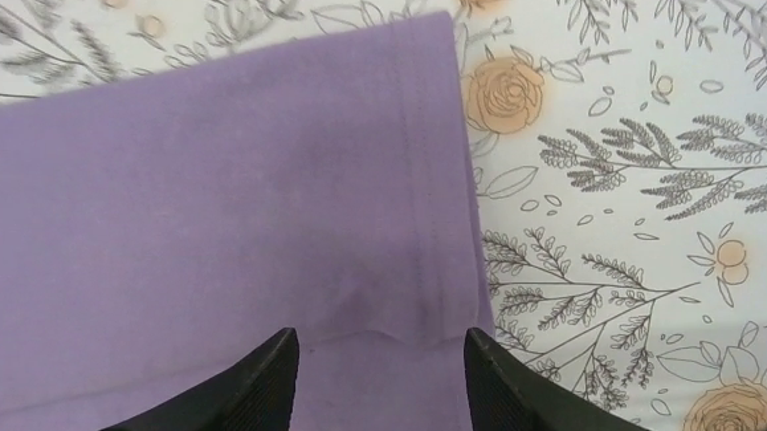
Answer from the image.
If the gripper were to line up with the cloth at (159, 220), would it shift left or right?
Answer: left
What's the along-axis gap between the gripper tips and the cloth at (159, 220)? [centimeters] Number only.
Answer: 5.8
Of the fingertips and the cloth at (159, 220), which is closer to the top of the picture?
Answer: the cloth at (159, 220)
